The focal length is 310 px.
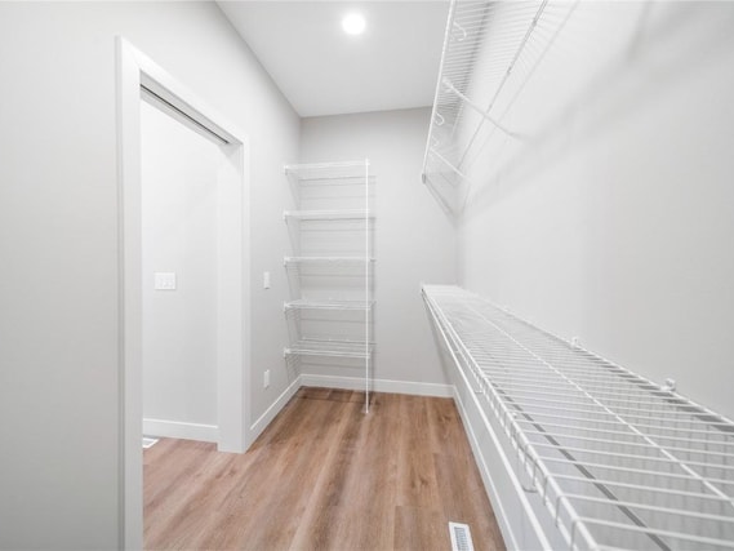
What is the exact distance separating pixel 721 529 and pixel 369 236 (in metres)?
2.49

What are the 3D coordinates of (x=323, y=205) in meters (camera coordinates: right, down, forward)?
(-0.41, -0.64, 2.83)

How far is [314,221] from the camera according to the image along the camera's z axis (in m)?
2.83

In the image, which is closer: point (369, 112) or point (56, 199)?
point (56, 199)

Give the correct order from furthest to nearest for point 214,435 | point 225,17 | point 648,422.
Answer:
1. point 214,435
2. point 225,17
3. point 648,422

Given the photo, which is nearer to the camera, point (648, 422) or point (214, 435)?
point (648, 422)

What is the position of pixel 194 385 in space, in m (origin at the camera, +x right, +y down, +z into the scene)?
(-1.17, 0.74, 2.06)

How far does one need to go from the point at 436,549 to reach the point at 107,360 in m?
1.46

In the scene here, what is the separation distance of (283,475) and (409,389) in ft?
4.45

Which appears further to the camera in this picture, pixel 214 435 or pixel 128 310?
pixel 214 435

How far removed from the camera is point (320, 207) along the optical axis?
284 cm

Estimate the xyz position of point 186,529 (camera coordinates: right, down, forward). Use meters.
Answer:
(-0.80, 1.13, 1.35)

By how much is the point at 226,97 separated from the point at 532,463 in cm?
208

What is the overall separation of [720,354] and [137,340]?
1.51 m

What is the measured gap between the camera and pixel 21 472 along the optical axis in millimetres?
810

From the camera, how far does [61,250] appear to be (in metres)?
0.89

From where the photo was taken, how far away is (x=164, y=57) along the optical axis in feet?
4.18

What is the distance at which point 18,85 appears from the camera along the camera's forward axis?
796mm

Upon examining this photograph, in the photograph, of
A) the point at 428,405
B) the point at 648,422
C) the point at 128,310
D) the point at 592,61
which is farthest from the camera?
the point at 428,405

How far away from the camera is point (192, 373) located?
80.9 inches

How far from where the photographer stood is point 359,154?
9.09 ft

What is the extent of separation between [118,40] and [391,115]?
2084 millimetres

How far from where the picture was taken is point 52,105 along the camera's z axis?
0.86 m
